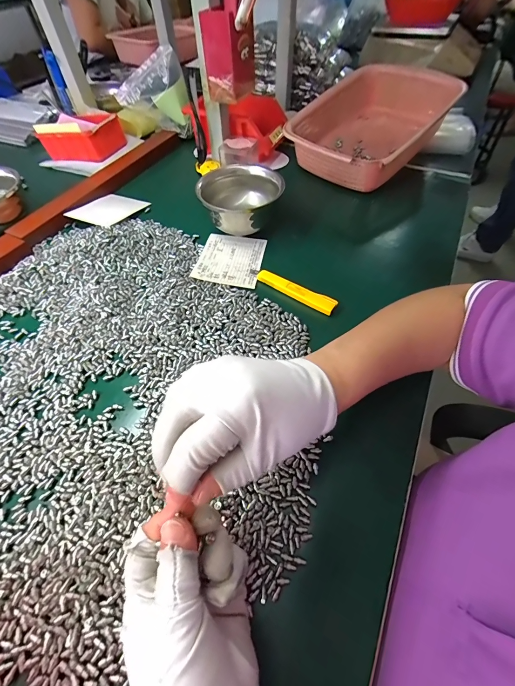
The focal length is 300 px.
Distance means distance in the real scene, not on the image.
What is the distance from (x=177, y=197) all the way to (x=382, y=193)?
0.46 metres

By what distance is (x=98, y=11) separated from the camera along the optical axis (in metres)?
0.94

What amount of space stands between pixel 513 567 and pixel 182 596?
0.19 meters

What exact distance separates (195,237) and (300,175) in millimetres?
273

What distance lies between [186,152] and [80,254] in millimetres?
392

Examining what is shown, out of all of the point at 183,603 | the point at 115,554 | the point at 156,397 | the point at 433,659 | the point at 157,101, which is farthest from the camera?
the point at 157,101

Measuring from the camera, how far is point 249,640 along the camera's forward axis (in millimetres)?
182

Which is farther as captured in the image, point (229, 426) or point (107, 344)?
point (107, 344)

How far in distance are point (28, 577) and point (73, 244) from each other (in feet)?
1.27

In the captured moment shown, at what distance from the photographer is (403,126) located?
638mm

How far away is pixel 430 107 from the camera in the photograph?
0.60 m

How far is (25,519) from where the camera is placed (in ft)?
0.84

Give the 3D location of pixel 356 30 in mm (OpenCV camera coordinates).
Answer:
(334, -1057, 1022)

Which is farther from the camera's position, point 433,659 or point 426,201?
point 426,201

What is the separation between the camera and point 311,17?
1085 millimetres

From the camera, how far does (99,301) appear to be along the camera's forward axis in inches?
15.13

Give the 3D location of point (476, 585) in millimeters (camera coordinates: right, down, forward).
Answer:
(139, 154, 192)

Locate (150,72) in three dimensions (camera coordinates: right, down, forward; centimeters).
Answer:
(-20.0, -50.7, 56.8)

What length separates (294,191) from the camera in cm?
61.2

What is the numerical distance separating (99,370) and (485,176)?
9.005ft

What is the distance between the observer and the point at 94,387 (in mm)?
327

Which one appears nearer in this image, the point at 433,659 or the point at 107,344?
the point at 433,659

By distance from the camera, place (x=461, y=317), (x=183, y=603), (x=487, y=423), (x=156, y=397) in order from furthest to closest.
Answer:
(x=487, y=423) > (x=156, y=397) > (x=461, y=317) > (x=183, y=603)
